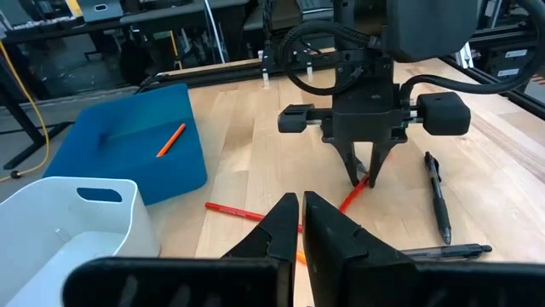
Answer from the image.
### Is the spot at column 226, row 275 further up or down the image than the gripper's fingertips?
Down

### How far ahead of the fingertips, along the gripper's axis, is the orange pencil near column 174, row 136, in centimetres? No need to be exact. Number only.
36

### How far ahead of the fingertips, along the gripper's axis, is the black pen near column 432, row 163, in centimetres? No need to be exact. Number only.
21

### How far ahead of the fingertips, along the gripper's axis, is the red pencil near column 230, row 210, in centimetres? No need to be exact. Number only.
19

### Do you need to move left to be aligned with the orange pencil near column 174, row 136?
Yes

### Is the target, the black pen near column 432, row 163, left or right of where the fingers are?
right

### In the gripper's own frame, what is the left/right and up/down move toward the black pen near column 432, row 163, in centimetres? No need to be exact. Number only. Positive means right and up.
(18, -7)

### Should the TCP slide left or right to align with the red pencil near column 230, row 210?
left

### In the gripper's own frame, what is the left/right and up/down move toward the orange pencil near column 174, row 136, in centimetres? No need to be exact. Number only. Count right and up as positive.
(-18, -7)

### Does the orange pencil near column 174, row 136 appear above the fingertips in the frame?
Yes

